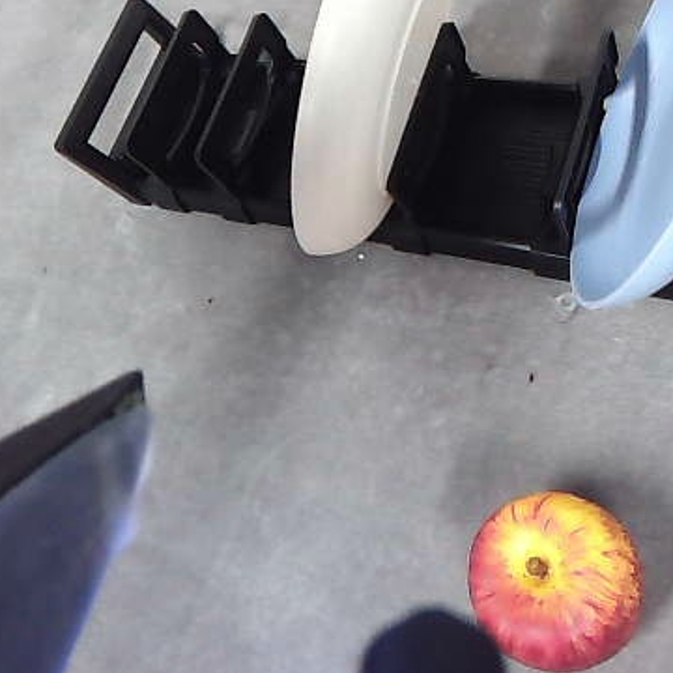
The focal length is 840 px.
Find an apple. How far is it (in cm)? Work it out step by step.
Location: (552, 561)
Edges: (470, 581), (642, 581)
Size in the image = 642 − 470 = 172 px
True size ≈ 7.1 cm
Distance from the camera = focal length × true size ÷ size in the image = 840 × 7.1 ÷ 172 = 34.7 cm
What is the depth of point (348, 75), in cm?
34.1
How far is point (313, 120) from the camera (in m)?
0.344
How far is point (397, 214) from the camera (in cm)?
46.6
